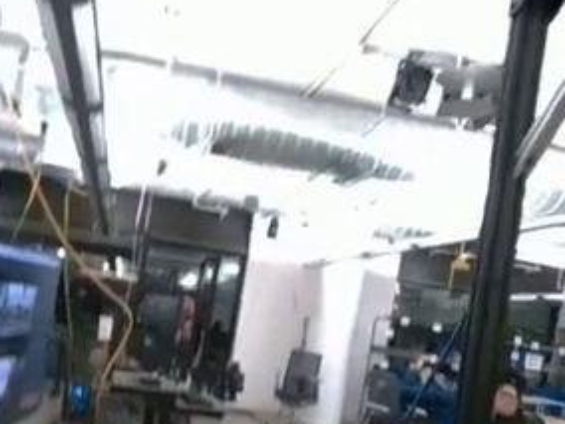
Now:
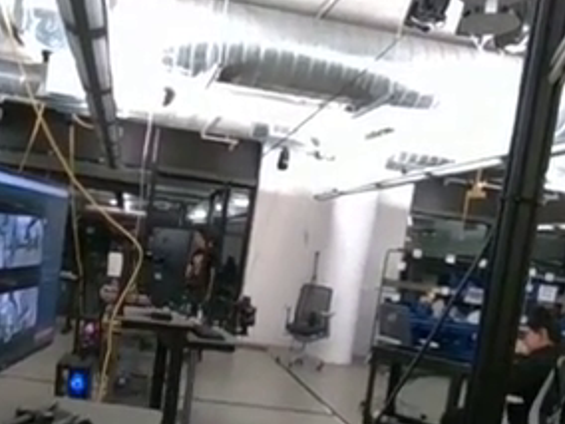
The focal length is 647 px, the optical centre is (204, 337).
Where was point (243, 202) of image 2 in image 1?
[233, 269]
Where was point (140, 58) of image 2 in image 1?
[135, 132]
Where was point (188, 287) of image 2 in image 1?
[177, 352]
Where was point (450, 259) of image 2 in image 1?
[437, 328]
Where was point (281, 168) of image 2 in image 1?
[270, 237]
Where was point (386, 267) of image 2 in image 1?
[374, 334]
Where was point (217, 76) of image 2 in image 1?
[209, 149]
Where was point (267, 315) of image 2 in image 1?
[256, 381]
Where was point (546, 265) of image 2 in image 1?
[531, 334]
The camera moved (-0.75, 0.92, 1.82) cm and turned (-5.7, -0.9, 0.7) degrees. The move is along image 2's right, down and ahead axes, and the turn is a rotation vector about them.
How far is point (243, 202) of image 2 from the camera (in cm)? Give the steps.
In image 1: (233, 269)
Lens distortion: small
With the camera's turn undone = (233, 269) rotated by (5.7, 0.9, -0.7) degrees = (242, 203)
Shift in x = 242 - 243 = -1 px, too small to triangulate
Depth by eye: about 617.2 cm
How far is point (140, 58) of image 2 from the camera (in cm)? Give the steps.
In image 1: (135, 132)
Lens distortion: small
With the camera's turn undone = (135, 132) rotated by (5.7, 0.9, -0.7) degrees = (140, 60)
Shift in y = 60 - 58 = 2 px, too small to triangulate
Depth by eye: about 467.1 cm
